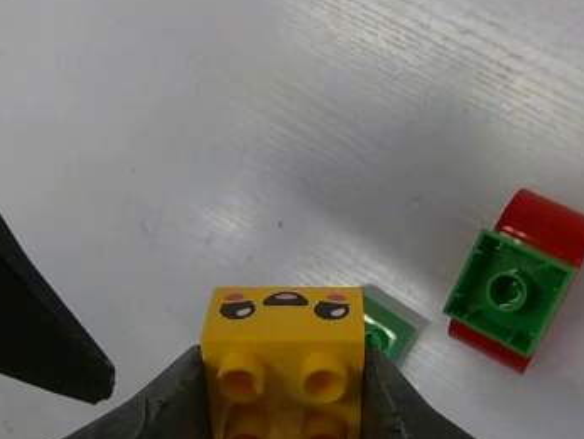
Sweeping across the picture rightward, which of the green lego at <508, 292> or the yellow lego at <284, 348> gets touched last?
The green lego
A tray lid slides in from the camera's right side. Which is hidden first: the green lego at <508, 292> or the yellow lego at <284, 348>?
The green lego
